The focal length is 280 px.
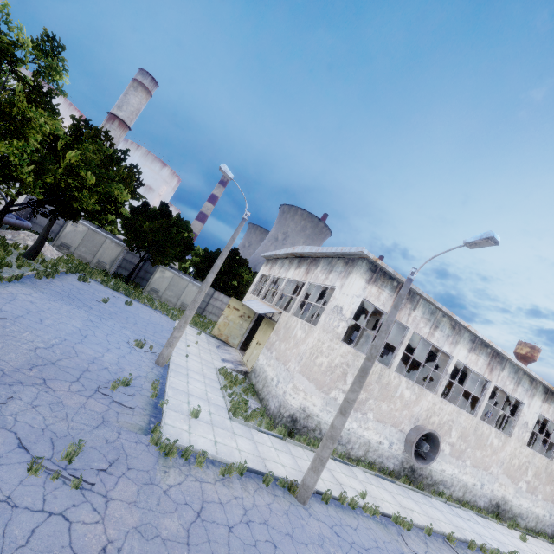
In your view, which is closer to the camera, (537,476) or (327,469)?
(327,469)

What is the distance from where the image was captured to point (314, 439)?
14.4 meters

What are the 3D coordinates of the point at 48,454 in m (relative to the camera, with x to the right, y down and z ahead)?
(-4.97, 3.86, 6.01)

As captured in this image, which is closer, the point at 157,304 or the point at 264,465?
the point at 264,465

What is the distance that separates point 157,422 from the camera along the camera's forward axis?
8688 millimetres

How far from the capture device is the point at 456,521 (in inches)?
588

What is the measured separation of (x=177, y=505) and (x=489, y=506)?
2366cm

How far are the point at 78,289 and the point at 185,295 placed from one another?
488 inches

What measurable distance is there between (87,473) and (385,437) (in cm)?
1509

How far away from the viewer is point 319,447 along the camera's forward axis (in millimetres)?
9562

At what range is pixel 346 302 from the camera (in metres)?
14.5

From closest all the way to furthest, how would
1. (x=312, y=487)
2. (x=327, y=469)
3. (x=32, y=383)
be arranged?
(x=32, y=383)
(x=312, y=487)
(x=327, y=469)

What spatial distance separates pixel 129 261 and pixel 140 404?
26.0m

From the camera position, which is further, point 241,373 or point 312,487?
point 241,373

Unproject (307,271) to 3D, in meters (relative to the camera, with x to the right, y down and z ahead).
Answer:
(2.25, -0.41, 20.30)

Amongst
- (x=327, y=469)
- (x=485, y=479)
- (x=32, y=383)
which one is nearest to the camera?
(x=32, y=383)

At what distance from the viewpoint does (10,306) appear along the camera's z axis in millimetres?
11375

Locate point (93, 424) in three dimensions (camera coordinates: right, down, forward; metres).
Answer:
(-5.02, 4.05, 7.60)

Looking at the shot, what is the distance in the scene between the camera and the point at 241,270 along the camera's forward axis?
124ft

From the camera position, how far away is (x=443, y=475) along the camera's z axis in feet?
57.6

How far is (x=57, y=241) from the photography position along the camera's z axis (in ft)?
86.4

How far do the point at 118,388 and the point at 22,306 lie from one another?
20.6ft

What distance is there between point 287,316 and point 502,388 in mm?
15374
